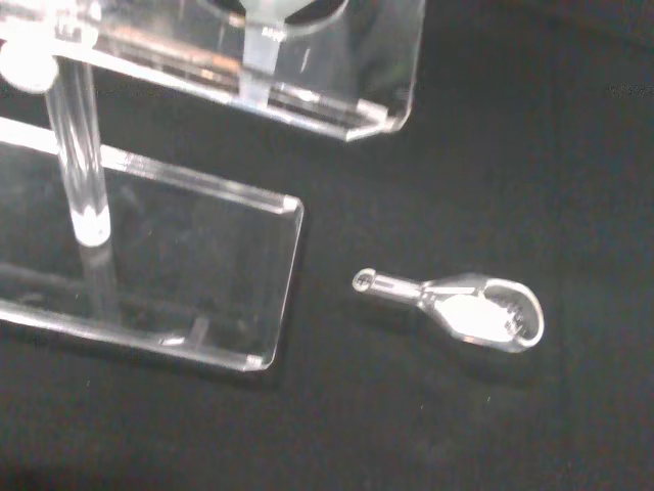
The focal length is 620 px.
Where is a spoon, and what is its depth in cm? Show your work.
Position in the image: (476, 311)
Edges: (353, 279), (544, 324)
Span in pixels = sqrt((544 - 353)^2 + (324 - 279)^2) = 196 px
Physical span: about 10.4 cm
Depth = focal length * physical span / span in pixels = 620 * 10.4 / 196 = 32.9 cm
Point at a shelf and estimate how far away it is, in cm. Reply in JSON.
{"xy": [347, 88], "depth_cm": 15.4}
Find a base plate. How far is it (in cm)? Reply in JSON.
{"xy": [193, 271], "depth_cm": 31.3}
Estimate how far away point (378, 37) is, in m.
0.159
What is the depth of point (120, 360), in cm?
28.8
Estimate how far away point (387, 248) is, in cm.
34.9
